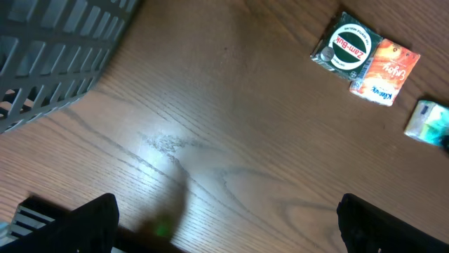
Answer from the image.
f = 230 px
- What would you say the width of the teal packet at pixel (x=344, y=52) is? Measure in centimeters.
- 7.0 cm
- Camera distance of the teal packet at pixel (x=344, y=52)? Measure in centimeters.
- 28.8 cm
